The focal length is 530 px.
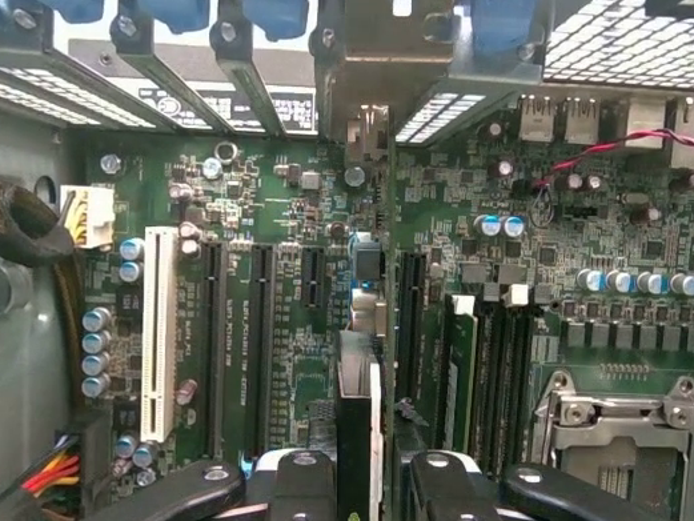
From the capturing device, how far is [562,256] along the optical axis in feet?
0.728

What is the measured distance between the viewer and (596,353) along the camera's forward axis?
0.741ft

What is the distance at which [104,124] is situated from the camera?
0.196 metres

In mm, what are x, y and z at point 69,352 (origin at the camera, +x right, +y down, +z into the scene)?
(-114, 38, 212)

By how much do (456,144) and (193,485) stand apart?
0.168 metres

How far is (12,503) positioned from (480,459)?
0.175 meters

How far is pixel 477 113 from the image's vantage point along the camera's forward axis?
0.474ft

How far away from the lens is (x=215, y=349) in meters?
0.218

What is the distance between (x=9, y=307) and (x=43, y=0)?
0.120 metres

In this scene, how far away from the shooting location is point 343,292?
0.219 metres

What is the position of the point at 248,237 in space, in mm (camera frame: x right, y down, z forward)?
(-41, -9, 216)

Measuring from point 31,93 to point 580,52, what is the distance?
157 mm

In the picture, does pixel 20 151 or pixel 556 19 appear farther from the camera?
pixel 20 151

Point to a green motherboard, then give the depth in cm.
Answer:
(284, 195), 21.6 cm

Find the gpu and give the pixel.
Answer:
[358,395]

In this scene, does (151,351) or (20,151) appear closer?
(20,151)

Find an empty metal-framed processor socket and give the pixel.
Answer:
(625,429)

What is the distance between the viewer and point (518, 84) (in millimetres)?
110

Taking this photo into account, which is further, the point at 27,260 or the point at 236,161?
the point at 236,161

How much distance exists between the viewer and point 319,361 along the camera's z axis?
22.2cm
